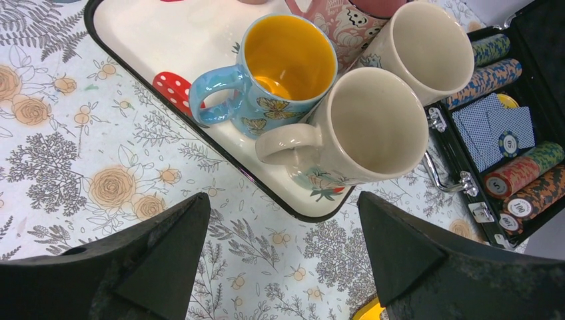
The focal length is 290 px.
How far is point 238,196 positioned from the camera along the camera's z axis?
32.2 cm

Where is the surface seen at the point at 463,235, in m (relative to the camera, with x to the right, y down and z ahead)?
(0.252, 0.102, 0.405)

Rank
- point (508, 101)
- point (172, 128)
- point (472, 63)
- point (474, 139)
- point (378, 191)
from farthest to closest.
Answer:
point (508, 101), point (474, 139), point (378, 191), point (172, 128), point (472, 63)

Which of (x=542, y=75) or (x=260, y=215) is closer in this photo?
(x=260, y=215)

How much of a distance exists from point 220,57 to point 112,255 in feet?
1.036

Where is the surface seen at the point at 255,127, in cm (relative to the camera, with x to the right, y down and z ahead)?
(-3.0, -3.7, 29.6)

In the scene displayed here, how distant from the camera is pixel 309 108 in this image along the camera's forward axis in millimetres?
252

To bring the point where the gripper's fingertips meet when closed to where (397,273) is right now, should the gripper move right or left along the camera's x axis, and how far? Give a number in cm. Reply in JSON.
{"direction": "right", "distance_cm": 4.0}

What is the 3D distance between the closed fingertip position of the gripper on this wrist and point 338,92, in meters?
0.119

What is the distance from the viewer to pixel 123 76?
1.021 feet

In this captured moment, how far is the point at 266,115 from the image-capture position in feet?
0.855

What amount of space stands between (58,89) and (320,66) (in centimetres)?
26.5

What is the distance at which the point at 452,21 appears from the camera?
0.889 ft

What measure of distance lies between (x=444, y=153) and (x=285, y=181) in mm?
238

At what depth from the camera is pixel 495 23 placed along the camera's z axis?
1.678 feet

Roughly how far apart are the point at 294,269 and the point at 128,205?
0.189 meters

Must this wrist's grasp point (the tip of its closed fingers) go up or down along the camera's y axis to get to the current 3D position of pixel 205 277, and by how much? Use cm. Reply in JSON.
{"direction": "down", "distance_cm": 10.0}

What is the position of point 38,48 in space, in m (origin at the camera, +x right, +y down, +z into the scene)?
(-0.252, -0.118, 0.292)

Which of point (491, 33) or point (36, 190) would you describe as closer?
point (36, 190)

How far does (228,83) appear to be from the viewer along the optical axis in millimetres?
234

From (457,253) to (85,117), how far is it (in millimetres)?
339

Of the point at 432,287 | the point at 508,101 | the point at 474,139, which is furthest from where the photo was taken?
the point at 508,101

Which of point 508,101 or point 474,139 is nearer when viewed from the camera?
point 474,139

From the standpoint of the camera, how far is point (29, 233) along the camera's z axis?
25.9 cm

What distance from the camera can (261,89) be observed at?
22.7 cm

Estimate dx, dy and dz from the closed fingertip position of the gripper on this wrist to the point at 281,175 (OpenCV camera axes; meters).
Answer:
(-0.004, -0.005, 0.189)

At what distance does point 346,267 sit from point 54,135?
1.125 feet
